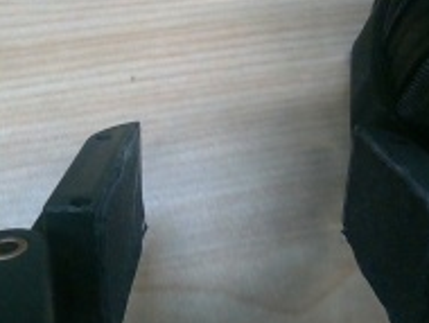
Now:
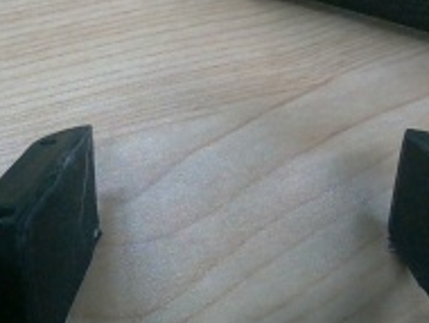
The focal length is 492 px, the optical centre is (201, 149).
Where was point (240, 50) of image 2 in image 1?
hidden
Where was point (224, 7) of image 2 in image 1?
hidden
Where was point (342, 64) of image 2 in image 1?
out of view
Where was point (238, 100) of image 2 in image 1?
hidden
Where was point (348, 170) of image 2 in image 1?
out of view
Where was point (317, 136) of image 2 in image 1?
out of view
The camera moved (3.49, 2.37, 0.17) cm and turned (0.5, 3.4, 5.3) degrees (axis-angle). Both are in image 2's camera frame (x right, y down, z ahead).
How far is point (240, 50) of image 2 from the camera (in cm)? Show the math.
In image 1: hidden, so can't triangulate
Depth by eye ≈ 12.9 cm
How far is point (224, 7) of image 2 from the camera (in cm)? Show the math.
In image 1: hidden, so can't triangulate
Depth by eye ≈ 13.6 cm
